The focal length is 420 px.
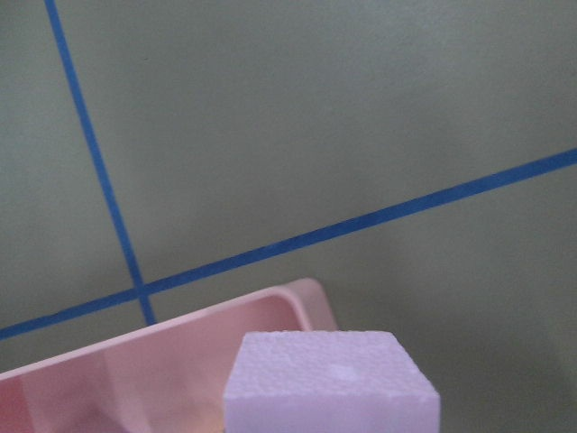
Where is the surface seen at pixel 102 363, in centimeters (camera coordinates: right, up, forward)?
(-16.2, -13.0, 36.1)

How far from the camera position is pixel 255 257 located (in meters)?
0.329

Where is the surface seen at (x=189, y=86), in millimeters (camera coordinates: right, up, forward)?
(-81, 105, 340)

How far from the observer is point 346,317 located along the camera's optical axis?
1.024ft

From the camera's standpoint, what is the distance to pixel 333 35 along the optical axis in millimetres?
310

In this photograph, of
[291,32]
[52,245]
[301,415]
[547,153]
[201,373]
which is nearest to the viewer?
[301,415]

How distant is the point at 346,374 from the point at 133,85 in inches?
12.77

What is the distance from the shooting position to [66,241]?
37.1 centimetres

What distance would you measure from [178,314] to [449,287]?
215 mm

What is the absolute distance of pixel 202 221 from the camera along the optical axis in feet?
1.113

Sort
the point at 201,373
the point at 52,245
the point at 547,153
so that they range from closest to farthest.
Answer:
the point at 547,153 < the point at 201,373 < the point at 52,245

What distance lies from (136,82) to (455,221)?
27.9cm

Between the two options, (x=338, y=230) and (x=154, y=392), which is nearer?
(x=338, y=230)

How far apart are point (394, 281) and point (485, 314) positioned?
6.5 centimetres

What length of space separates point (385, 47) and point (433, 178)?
101 mm

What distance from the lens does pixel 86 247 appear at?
36.7 cm

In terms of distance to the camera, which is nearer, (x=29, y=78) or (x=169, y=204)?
(x=169, y=204)

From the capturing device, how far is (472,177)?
0.947 ft

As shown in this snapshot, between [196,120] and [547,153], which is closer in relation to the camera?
[547,153]

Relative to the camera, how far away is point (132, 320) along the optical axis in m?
0.357

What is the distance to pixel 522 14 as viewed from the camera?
27.9cm

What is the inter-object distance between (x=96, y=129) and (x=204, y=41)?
4.82 inches

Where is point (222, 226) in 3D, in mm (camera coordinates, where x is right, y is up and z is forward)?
(-54, -10, 335)
